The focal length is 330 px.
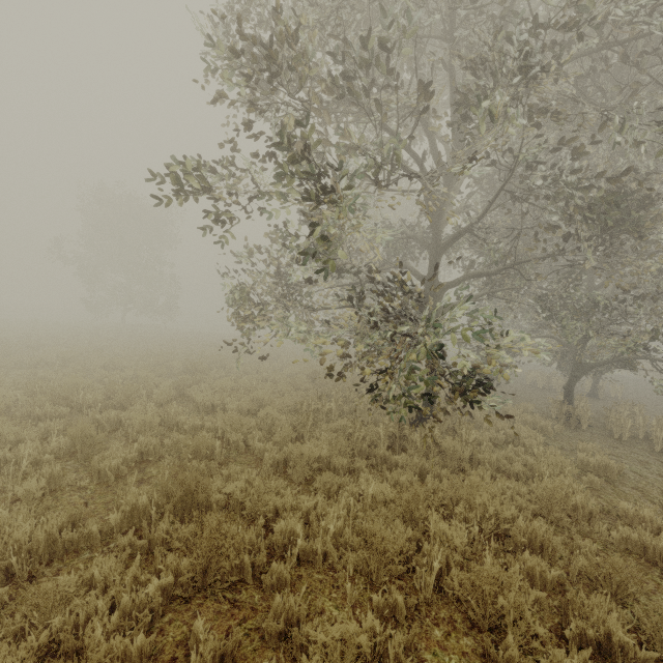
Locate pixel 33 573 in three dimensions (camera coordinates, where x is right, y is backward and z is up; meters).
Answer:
(-3.13, -3.49, -2.55)

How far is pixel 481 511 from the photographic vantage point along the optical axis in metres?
4.70

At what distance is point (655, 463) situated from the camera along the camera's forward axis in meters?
8.43

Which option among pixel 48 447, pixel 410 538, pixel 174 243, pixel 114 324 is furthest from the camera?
pixel 174 243

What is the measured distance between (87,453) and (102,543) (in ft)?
8.62

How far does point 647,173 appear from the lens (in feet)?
22.0

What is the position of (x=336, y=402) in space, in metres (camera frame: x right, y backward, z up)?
(0.13, -9.39, -2.01)

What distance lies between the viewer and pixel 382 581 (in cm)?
365

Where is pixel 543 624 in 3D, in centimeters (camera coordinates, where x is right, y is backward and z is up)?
(220, -344, -304)

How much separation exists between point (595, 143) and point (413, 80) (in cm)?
938

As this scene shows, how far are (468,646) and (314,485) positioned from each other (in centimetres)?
285

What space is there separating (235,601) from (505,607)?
2652 millimetres

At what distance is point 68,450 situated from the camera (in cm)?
632

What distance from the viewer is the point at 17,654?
2.26 m

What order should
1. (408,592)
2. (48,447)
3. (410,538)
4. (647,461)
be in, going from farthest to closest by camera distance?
(647,461)
(48,447)
(410,538)
(408,592)

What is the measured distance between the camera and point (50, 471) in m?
5.03

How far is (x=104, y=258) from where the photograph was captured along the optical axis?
31.8 meters

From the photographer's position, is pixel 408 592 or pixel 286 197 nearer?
pixel 408 592

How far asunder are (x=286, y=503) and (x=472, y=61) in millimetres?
7487

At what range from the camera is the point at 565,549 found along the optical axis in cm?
468

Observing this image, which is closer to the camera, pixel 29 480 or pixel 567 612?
pixel 567 612

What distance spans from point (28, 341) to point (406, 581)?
20.4m

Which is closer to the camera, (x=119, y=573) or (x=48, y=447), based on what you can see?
(x=119, y=573)
